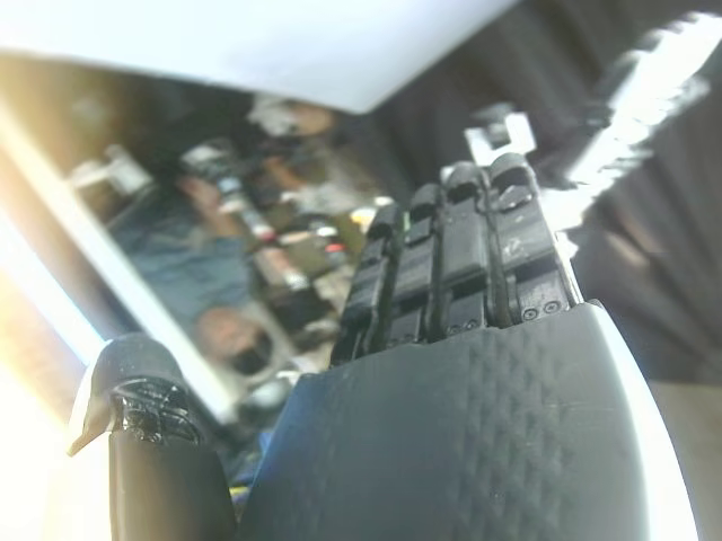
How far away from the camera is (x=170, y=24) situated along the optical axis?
0.886ft

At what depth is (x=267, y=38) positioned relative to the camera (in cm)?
35.9

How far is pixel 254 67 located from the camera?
390mm

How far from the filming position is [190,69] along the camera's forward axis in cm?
33.2

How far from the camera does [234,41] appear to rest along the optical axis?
33.1 centimetres

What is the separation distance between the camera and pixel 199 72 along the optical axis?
0.345 metres
